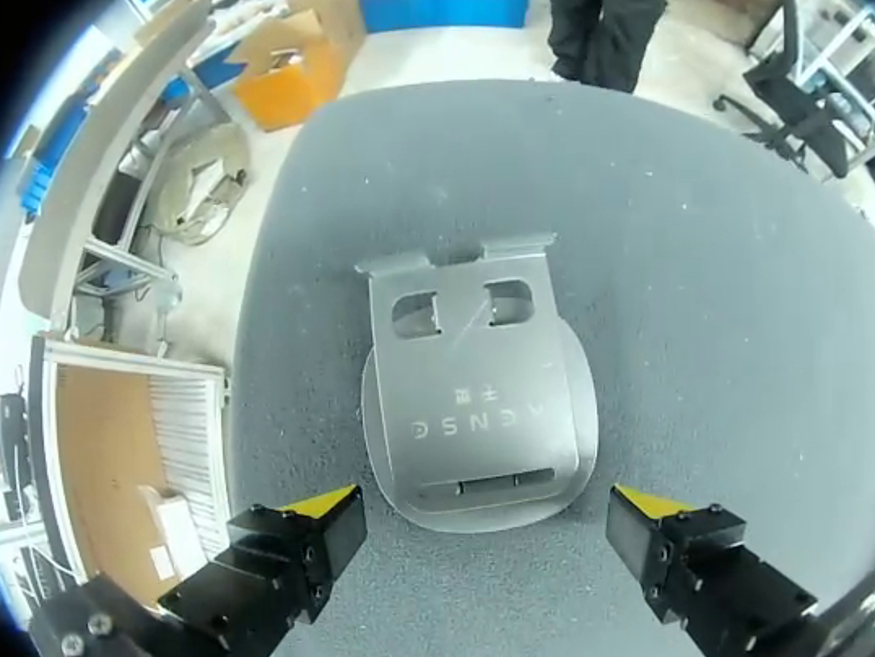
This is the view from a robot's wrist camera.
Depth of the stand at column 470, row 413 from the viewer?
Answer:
0.104 meters.
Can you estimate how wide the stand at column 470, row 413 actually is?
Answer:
0.087 meters.
